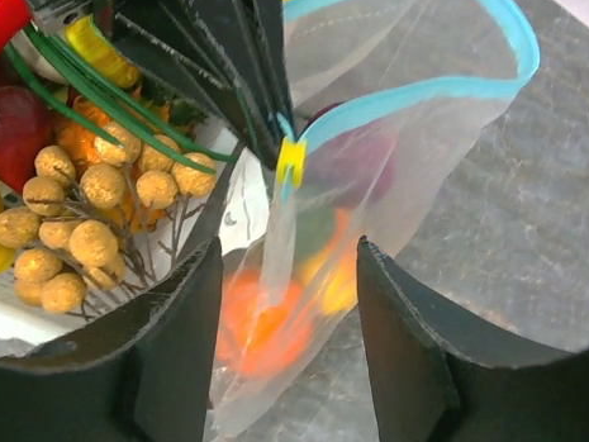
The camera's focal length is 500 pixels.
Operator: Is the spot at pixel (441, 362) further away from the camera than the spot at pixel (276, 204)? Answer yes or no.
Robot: No.
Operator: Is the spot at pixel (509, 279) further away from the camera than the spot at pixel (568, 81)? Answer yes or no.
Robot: No.
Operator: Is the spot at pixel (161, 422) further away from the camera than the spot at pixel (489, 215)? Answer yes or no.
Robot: No.
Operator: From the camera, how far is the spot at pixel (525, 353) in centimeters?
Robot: I'd say 7.3 cm.
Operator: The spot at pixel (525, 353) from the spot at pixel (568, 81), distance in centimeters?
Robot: Just about 57.4 cm.
